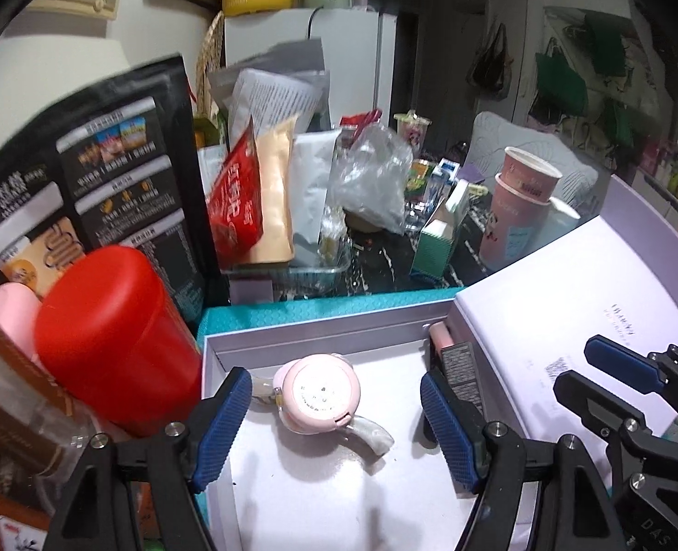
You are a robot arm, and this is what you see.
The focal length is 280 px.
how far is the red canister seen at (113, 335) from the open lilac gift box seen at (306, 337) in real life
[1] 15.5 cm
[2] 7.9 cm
1
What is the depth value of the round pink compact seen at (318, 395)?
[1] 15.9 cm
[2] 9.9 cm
1
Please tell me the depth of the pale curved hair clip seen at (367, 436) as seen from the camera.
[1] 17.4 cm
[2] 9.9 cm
1
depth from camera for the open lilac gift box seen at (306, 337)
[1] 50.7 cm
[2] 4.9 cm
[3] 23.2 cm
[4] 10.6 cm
3
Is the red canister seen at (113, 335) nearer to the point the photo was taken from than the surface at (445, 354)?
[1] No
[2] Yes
2
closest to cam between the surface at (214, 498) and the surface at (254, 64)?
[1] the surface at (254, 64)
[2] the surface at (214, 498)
2
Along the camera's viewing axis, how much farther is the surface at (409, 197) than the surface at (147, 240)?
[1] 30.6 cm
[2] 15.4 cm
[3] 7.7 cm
1
